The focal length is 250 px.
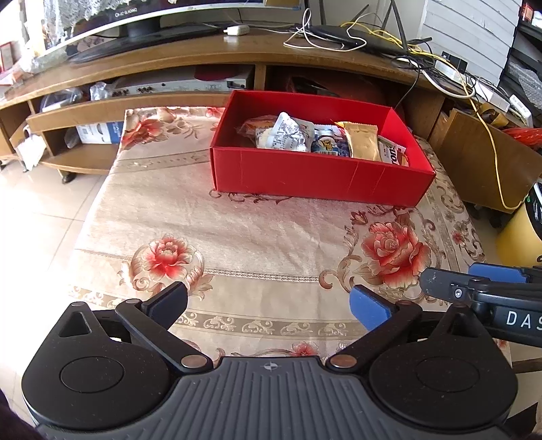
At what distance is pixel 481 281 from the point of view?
0.334 ft

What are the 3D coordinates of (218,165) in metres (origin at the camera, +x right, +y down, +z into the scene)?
(-0.060, -0.072, 0.282)

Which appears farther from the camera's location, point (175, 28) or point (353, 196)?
point (175, 28)

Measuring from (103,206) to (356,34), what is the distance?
63.3cm

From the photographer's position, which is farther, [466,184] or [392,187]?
[466,184]

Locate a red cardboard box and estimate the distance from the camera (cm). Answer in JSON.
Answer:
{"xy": [322, 179], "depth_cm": 29.4}

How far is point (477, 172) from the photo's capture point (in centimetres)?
46.0

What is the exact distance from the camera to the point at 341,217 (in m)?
0.31

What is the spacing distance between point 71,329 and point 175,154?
33.9cm

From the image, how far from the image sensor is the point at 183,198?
306mm

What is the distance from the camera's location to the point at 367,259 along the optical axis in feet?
0.89

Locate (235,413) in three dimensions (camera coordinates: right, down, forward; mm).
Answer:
(-7, 39, 43)

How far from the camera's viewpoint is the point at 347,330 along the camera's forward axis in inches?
8.77

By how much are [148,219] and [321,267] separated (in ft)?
0.69

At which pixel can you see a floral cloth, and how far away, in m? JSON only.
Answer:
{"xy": [254, 230], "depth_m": 0.285}

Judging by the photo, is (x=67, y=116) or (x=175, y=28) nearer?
(x=67, y=116)

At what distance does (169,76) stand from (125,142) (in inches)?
6.69

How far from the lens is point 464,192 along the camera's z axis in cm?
51.9

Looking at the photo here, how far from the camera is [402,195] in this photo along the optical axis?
0.30 m

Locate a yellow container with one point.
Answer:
[522,234]

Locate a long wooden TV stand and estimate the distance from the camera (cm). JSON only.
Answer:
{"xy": [203, 44], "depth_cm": 40.0}
